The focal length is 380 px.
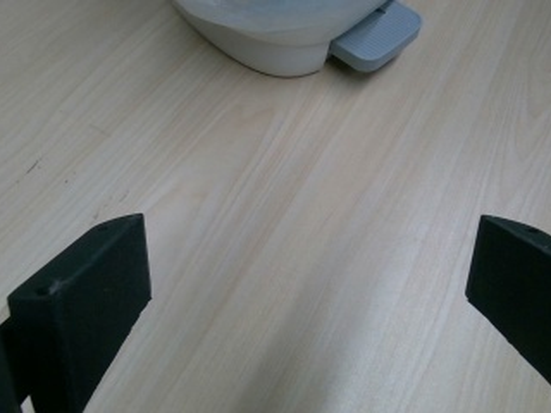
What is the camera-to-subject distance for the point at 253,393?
0.19m

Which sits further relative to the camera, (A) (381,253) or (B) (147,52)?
(B) (147,52)

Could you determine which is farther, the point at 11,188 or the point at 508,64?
the point at 508,64

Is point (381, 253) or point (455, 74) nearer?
point (381, 253)

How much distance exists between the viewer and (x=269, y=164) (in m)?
0.25

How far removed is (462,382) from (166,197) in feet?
0.64

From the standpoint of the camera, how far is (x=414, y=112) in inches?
10.62

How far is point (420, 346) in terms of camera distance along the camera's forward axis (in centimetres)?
20.0

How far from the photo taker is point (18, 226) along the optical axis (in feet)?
0.73

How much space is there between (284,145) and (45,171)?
0.509 ft

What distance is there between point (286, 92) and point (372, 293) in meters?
0.15

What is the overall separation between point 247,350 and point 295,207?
88 mm

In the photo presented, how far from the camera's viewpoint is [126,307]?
8.4 centimetres

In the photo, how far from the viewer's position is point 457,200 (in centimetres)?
23.9

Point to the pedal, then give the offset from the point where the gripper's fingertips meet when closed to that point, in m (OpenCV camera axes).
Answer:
(376,35), offset (0.061, -0.127, 0.147)

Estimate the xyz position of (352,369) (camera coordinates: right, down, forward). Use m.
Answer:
(0.040, 0.085, 0.195)

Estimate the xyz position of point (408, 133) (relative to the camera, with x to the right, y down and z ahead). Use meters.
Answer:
(0.093, -0.051, 0.261)

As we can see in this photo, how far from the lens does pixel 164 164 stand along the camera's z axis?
0.797 ft
